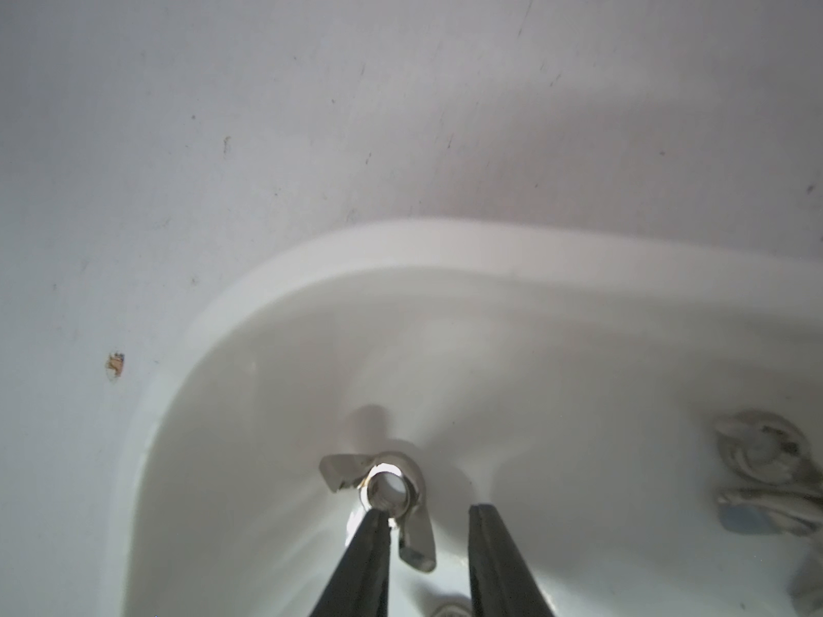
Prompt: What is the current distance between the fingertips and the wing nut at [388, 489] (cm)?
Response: 1.0 cm

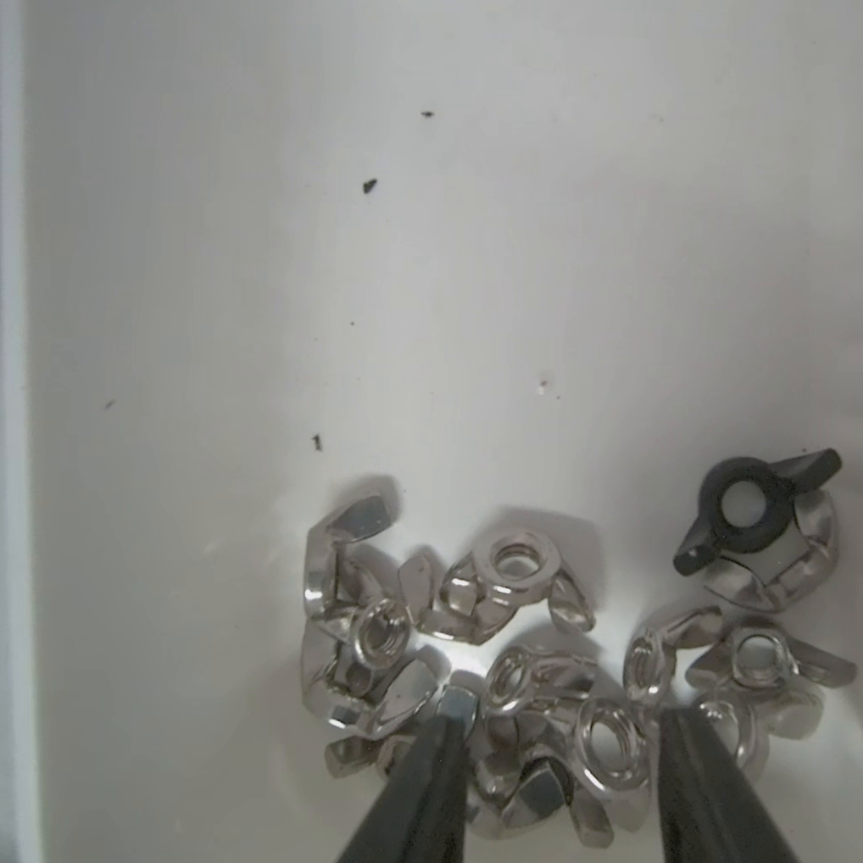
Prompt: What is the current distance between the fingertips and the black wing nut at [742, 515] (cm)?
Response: 6.8 cm

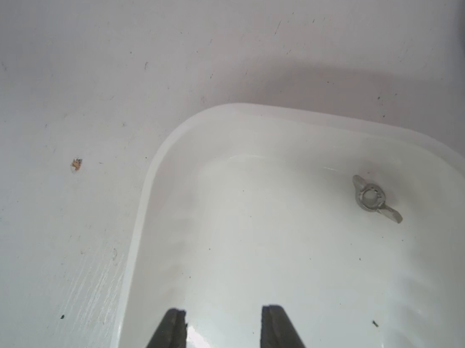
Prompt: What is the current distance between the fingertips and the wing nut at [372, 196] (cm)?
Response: 14.0 cm

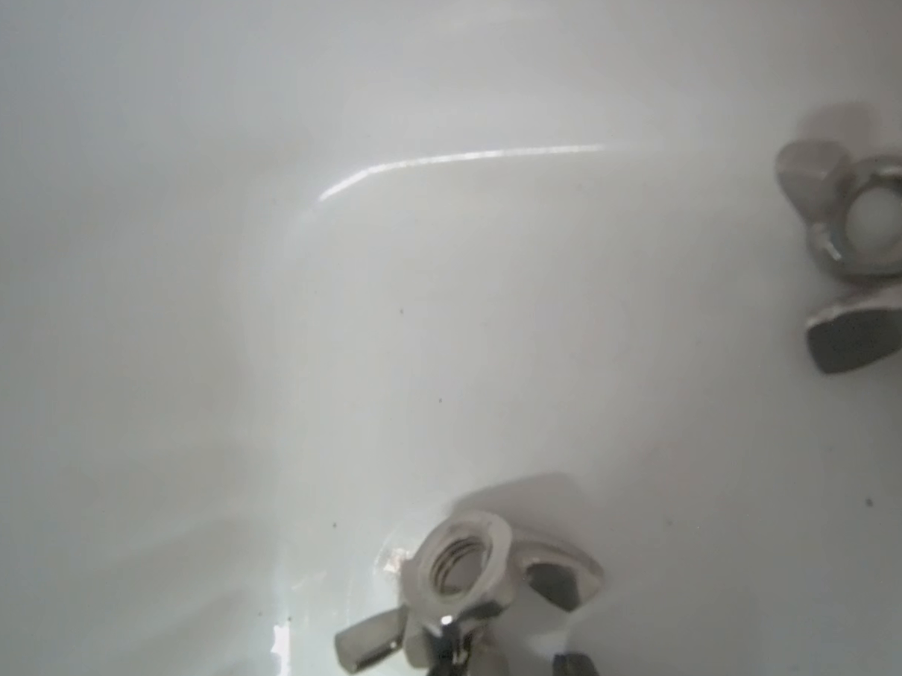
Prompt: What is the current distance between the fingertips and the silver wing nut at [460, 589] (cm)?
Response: 1.4 cm

